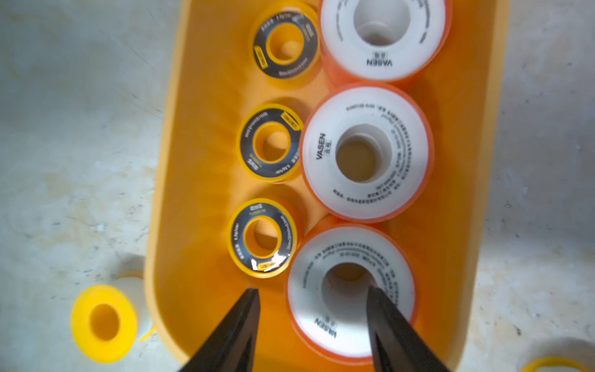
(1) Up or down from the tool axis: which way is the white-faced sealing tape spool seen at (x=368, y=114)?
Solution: up
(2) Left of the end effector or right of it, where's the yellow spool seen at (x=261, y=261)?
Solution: left
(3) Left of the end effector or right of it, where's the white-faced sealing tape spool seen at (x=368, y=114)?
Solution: right
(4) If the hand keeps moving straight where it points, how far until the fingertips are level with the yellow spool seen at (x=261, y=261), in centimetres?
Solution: 4.5
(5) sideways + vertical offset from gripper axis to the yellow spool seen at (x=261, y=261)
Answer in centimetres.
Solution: left: 3.1, down: 2.4
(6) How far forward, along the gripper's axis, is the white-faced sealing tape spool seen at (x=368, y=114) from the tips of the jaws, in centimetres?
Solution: 5.1
